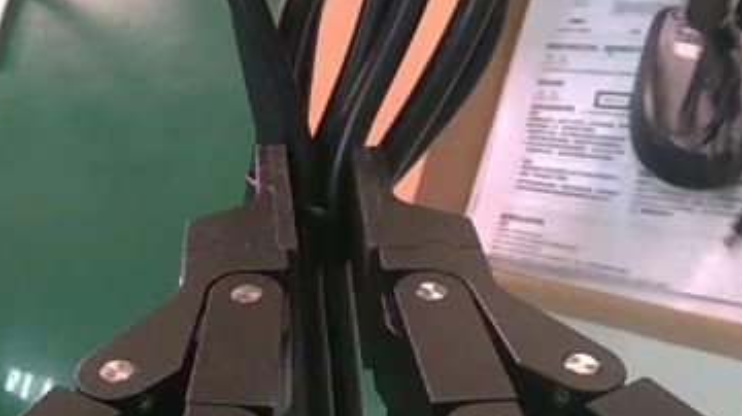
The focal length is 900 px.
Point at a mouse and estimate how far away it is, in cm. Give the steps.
Location: (701, 73)
Endpoints: (677, 186), (716, 32)
Apparent size = √((716 − 677)² + (186 − 32)²) = 159 px
Actual size ≈ 7.7 cm
Distance = focal length × actual size / apparent size = 900 × 7.7 / 159 = 43.6 cm
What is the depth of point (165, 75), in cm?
183.3
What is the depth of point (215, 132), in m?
1.715
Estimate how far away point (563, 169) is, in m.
0.496
